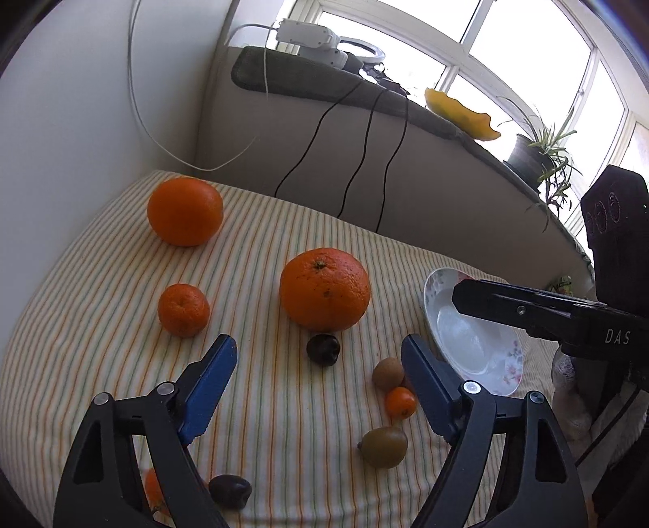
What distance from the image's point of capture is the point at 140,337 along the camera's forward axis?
147 millimetres

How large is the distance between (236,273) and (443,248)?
53.5cm

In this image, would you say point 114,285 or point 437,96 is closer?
point 114,285

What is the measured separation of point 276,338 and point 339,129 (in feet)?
1.187

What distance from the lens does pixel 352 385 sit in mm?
186

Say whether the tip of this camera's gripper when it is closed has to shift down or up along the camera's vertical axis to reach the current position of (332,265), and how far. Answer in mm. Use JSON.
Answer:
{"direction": "up", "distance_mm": 37}

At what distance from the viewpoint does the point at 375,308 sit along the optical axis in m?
0.255

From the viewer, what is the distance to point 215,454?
0.116 m

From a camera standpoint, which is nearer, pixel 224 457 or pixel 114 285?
pixel 224 457

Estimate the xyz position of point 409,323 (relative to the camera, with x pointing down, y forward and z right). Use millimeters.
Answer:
(58, 256, 98)

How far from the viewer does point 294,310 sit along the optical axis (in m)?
0.182

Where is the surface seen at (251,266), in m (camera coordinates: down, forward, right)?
(-0.003, 0.235, -0.066)

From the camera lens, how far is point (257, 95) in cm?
34.7

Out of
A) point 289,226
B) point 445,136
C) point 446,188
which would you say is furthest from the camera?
point 446,188

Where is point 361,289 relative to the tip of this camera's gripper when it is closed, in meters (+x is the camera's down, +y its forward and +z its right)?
(-0.020, 0.054, 0.031)

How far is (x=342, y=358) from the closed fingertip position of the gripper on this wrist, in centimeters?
8.5

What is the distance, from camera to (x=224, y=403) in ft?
0.466

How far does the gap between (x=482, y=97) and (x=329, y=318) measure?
1426mm

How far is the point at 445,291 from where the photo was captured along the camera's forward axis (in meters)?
0.287

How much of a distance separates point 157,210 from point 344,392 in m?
0.218

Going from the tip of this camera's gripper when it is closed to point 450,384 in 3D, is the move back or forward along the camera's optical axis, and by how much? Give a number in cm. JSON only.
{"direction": "back", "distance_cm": 5.8}

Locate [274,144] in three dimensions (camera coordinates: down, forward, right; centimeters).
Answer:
(-22.5, 40.6, -8.2)

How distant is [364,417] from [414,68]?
4.398 ft

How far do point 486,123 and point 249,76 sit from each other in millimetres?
449

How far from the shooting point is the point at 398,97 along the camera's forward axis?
0.349 m

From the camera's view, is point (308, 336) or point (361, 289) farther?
point (308, 336)

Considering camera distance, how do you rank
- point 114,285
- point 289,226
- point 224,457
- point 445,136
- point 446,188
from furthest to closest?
point 446,188 > point 445,136 > point 289,226 > point 114,285 > point 224,457
